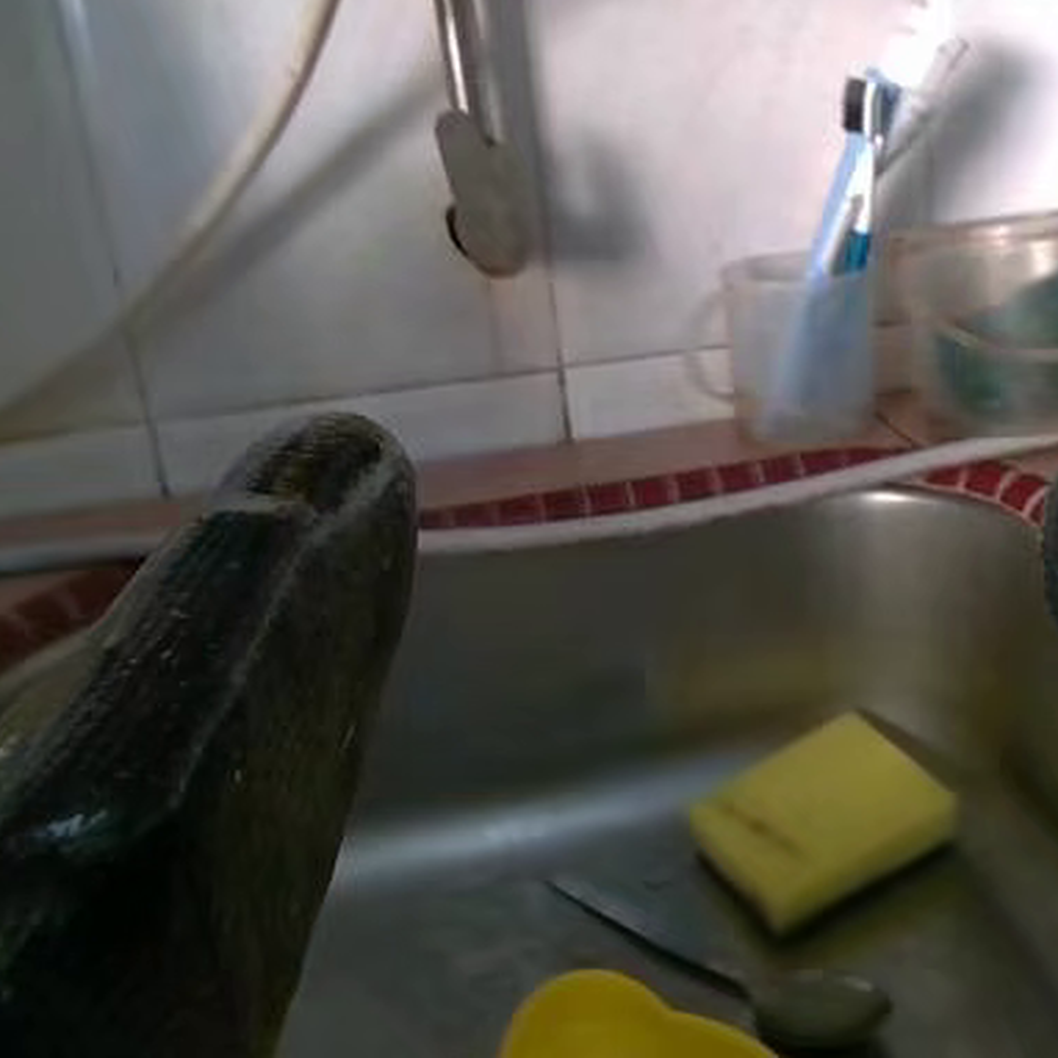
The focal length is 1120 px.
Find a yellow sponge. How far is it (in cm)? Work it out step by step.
Pixel: (840, 810)
Opposite edges: (723, 877), (917, 765)
Span in pixels = sqrt((917 - 723)^2 + (877 - 765)^2) = 224 px
Real span: about 9.5 cm
Distance = focal length * real span / span in pixels = 1120 * 9.5 / 224 = 47.5 cm
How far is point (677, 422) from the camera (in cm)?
54.4
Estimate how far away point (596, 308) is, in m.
0.524
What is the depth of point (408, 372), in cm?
51.3
